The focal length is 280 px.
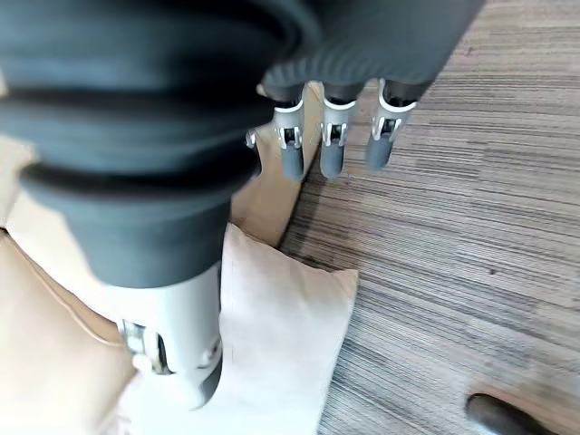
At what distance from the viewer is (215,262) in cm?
6.4

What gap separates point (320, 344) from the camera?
563mm

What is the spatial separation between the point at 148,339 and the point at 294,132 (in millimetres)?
124

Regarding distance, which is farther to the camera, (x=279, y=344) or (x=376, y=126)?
(x=279, y=344)

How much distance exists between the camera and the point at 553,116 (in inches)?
21.33

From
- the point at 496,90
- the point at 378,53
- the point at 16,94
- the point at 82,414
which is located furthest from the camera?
the point at 496,90

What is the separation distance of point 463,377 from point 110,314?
59.3cm

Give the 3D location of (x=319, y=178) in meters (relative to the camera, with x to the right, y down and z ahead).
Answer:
(0.112, -0.138, 0.743)

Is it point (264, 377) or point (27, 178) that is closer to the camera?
point (27, 178)

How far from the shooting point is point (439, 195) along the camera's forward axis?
598 mm

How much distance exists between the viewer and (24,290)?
0.50m

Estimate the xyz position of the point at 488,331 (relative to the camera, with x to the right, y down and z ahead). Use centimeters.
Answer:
(37.1, 17.6, 50.3)

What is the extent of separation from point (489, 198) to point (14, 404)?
0.87 meters

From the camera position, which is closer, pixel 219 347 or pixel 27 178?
pixel 27 178

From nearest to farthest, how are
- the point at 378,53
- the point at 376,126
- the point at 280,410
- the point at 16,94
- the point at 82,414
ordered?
1. the point at 16,94
2. the point at 378,53
3. the point at 376,126
4. the point at 82,414
5. the point at 280,410

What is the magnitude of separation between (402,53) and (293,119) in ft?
0.26

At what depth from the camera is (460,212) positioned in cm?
57.1

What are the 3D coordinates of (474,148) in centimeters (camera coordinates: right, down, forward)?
(40.8, -17.1, 59.2)

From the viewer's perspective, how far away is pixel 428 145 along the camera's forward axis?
638 millimetres

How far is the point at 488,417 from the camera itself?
469 millimetres

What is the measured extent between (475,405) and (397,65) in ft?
2.01

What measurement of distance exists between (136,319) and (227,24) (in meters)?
0.06

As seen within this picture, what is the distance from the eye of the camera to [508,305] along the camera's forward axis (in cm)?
49.8
